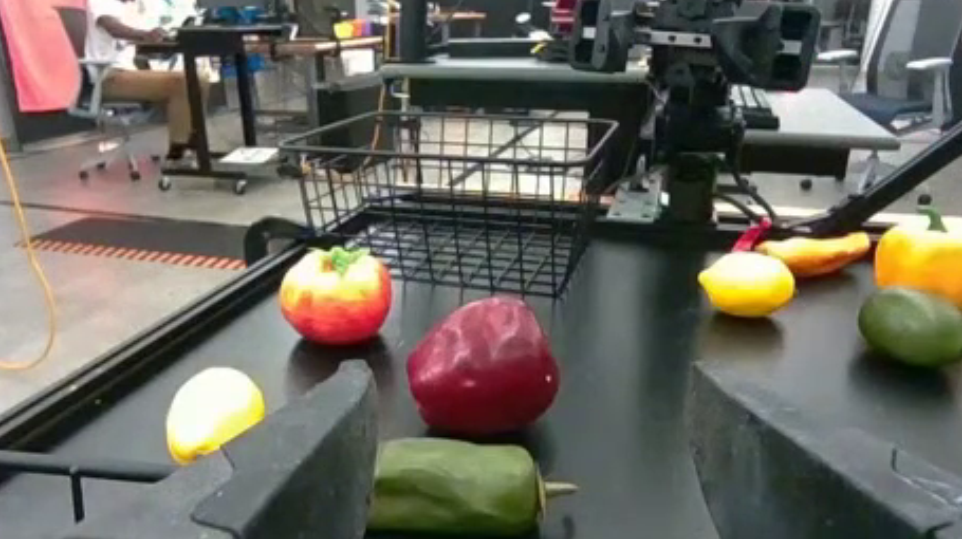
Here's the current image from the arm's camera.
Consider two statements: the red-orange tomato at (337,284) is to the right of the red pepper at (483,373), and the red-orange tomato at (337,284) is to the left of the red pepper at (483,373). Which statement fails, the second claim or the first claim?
the first claim
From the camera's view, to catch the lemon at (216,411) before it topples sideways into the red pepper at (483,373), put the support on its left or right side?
right
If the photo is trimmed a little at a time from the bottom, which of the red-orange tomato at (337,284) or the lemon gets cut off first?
the lemon
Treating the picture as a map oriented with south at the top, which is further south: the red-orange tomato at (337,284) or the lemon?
the red-orange tomato
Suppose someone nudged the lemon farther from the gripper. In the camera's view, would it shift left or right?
left
